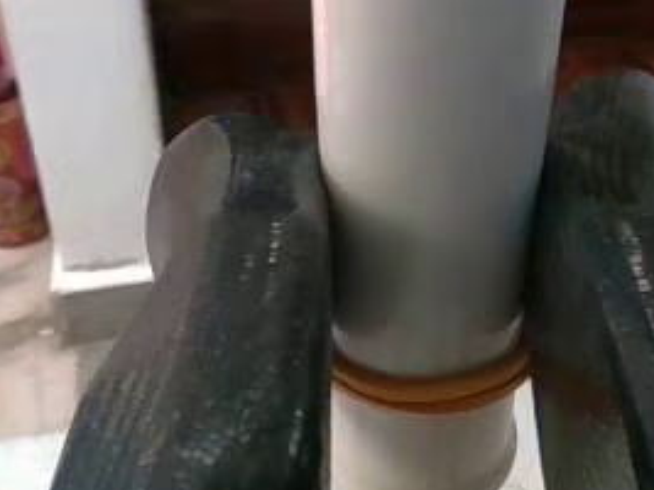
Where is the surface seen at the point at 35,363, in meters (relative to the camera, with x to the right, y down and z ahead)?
(-0.349, 0.139, 1.247)

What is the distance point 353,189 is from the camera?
0.085 metres

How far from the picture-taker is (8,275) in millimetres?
1393

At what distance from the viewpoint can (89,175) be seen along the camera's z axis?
3.751ft

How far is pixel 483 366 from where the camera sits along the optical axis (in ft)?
0.316

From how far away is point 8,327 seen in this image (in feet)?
4.284

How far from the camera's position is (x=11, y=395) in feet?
3.955

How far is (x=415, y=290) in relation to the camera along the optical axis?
0.290 feet

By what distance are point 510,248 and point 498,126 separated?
1.3 centimetres

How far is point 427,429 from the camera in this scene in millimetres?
100

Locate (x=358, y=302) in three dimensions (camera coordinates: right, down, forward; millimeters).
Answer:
(3, 5, 92)

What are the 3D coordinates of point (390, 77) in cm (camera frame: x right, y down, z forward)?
(0.5, -1.3, 7.7)

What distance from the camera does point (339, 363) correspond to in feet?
0.319
